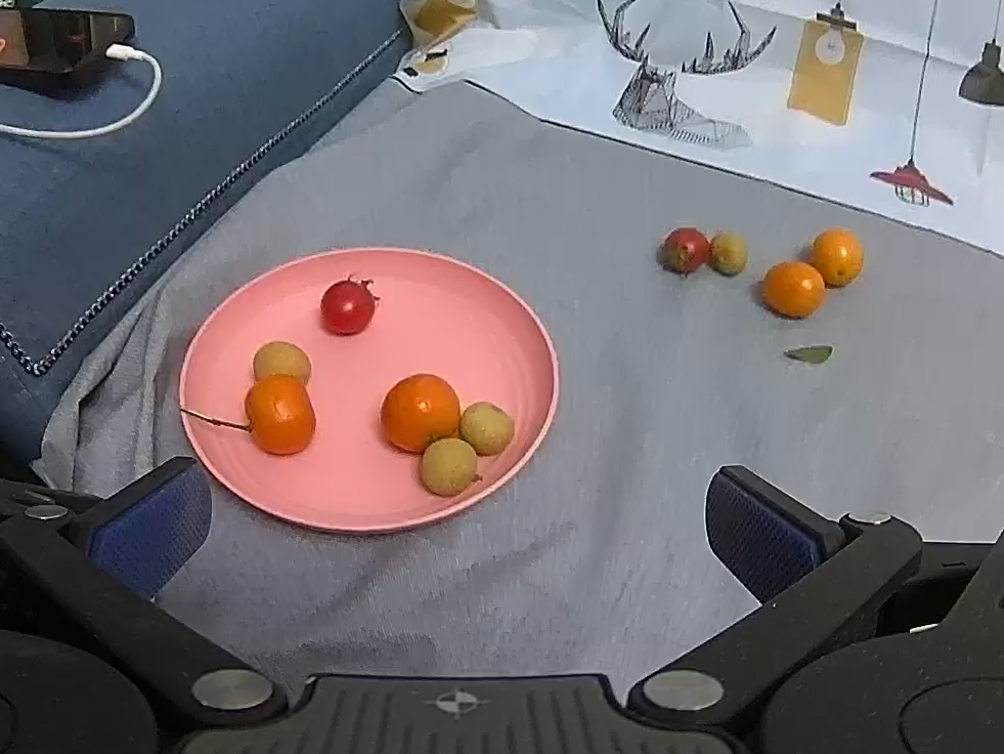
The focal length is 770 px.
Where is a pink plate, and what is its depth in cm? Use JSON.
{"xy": [304, 491], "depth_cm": 36.0}
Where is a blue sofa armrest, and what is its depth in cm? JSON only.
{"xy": [76, 173], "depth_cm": 37.5}
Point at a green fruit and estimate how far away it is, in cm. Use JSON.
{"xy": [731, 251], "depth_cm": 49.4}
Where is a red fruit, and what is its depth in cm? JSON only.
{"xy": [348, 308], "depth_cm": 43.4}
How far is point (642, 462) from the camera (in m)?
0.38
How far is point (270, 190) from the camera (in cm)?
51.5
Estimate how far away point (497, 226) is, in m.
0.54
